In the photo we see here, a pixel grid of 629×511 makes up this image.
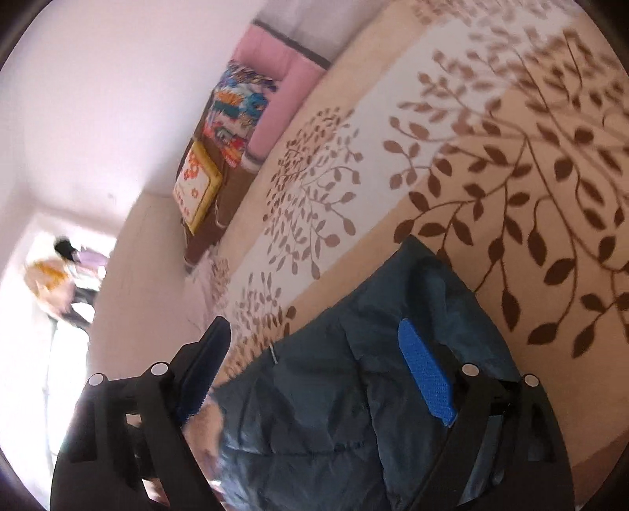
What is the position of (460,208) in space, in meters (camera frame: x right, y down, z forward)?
(0.142, -0.047, 0.198)

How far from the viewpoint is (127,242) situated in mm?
1187

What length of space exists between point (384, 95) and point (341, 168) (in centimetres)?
15.2

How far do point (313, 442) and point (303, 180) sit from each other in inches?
17.90

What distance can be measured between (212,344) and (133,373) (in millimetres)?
1182

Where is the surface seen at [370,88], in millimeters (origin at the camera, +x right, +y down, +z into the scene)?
(109, -316, 363)

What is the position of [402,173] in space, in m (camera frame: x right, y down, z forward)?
(0.110, -0.103, 0.270)

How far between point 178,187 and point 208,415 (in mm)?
1099

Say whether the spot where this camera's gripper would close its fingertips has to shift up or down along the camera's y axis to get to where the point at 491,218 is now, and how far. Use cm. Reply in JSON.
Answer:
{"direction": "up", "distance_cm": 7.1}

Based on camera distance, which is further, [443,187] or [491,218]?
[443,187]

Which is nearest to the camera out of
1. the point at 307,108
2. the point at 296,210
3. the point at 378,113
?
the point at 378,113

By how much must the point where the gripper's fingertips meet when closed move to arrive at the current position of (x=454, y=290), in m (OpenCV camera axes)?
(0.096, -0.014, 0.015)

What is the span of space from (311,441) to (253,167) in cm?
80.7

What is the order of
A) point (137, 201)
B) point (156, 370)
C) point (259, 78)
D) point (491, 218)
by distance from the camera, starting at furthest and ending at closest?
1. point (137, 201)
2. point (259, 78)
3. point (491, 218)
4. point (156, 370)

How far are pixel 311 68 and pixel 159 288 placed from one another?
4.110ft

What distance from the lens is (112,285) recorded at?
99.5cm

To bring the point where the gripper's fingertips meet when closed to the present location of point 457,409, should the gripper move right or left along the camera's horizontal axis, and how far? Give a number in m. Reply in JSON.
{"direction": "right", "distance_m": 0.044}

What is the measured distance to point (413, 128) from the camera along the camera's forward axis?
0.865 ft

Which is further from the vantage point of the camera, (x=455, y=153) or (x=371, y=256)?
(x=371, y=256)

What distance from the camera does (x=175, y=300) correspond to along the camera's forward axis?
1.150 m

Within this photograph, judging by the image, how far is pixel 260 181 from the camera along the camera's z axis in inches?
29.88

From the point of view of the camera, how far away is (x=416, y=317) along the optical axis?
0.535ft

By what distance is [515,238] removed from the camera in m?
0.147

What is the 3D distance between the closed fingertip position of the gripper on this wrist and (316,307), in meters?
0.226

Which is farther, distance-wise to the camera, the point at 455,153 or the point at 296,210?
the point at 296,210

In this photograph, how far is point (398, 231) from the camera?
26.0cm

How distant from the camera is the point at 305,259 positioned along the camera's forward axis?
0.408 meters
